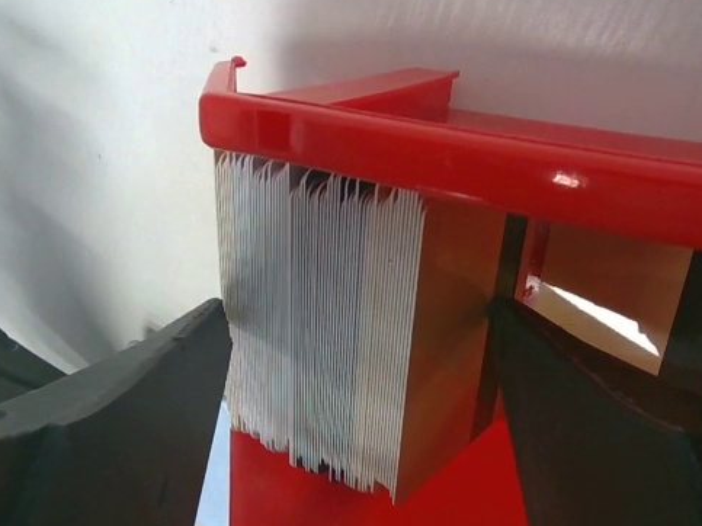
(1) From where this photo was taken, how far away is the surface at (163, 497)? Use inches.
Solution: 4.1 inches.
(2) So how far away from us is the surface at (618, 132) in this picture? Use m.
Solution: 0.138 metres.
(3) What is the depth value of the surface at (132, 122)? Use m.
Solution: 0.225 metres.
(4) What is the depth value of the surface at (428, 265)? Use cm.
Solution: 10.9 centimetres.
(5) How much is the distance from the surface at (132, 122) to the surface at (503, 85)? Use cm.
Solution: 14.9 centimetres.
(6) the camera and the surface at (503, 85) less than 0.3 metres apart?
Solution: Yes.
